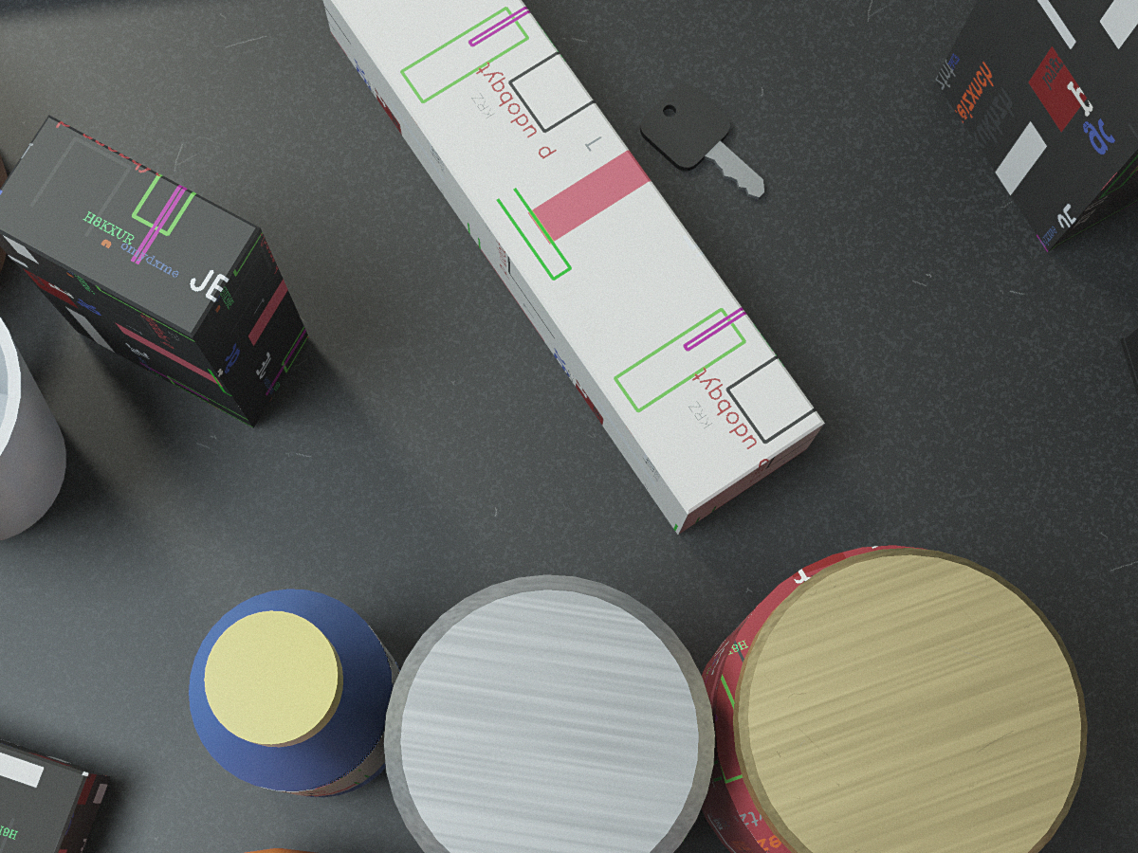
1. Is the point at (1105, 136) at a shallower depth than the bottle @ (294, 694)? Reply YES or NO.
NO
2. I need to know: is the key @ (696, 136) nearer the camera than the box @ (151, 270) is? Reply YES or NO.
NO
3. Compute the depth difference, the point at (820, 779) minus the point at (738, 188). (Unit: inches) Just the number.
-5.7
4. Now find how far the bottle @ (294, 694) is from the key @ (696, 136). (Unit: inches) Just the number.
8.9
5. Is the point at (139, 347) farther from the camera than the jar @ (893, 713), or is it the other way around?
point at (139, 347)
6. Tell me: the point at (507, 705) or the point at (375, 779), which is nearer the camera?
point at (507, 705)
